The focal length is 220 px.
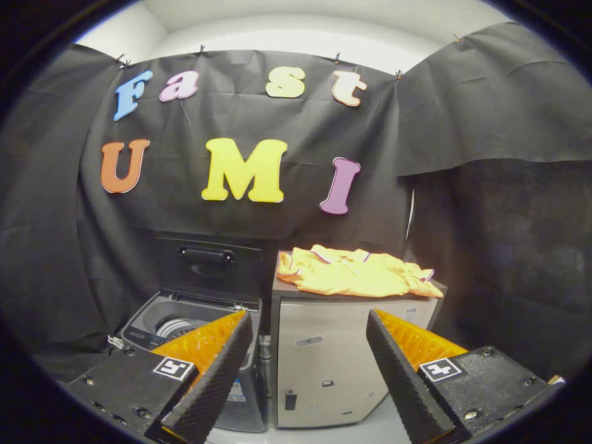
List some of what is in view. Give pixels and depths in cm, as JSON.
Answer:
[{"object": "pale boxy cabinet", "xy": [335, 362], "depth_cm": 40.7}, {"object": "grey top-loading washing machine", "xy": [180, 321], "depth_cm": 60.9}]

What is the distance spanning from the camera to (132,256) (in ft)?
3.003

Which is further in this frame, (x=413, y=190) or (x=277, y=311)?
(x=413, y=190)

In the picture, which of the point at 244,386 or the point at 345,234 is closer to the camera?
the point at 244,386

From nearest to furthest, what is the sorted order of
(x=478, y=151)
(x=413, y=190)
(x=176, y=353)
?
(x=176, y=353), (x=478, y=151), (x=413, y=190)

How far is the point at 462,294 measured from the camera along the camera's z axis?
58.9 cm

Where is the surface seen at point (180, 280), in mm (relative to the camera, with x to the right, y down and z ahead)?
(-398, 222, 659)

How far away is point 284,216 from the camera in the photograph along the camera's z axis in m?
0.970

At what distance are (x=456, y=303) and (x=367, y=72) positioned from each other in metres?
1.370

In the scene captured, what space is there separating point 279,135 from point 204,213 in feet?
1.687

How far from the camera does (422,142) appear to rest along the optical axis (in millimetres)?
765

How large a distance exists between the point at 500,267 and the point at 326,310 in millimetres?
563

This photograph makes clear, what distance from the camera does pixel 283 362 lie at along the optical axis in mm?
406

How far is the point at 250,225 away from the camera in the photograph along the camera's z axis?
959 millimetres

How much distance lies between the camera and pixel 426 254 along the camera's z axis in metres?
0.843

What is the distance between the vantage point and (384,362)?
91mm

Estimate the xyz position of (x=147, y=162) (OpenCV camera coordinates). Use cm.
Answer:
(-73.0, -33.4, 86.8)

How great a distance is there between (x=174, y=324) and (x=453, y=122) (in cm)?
124.8
